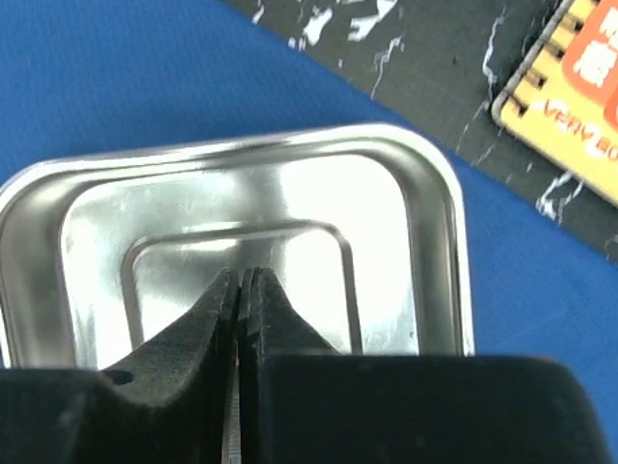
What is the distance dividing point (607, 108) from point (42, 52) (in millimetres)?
223

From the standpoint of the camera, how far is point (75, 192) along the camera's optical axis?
20.3 centimetres

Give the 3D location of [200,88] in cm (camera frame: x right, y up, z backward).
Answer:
(-4.3, 5.7, -20.7)

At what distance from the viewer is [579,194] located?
0.229 m

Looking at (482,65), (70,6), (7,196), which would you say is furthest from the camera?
(482,65)

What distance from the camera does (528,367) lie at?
0.035 meters

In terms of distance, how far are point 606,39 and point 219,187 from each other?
0.161 meters

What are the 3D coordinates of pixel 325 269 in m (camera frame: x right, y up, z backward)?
(0.006, -0.015, -0.220)

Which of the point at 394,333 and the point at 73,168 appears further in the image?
the point at 394,333

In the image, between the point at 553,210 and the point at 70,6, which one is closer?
the point at 70,6

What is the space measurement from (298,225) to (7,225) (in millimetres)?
107

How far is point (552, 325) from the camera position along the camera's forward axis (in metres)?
0.226

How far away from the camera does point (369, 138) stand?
0.177 metres

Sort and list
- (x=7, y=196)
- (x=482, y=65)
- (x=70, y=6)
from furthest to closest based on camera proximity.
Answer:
(x=482, y=65) → (x=70, y=6) → (x=7, y=196)

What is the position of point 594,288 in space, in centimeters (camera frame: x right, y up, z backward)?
(11.6, -2.3, -22.5)

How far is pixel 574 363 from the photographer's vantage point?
228 millimetres

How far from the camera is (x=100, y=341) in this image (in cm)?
21.6

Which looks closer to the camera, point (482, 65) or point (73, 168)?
point (73, 168)

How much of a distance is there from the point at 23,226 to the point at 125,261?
45 millimetres

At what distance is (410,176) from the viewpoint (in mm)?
198

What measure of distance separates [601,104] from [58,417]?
229mm

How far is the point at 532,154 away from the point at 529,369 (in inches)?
8.31

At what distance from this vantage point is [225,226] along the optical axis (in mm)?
215
